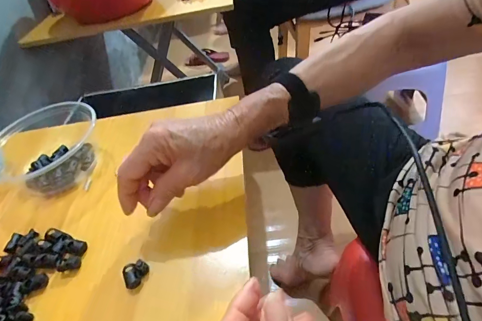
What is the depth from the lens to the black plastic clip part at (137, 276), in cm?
28.3
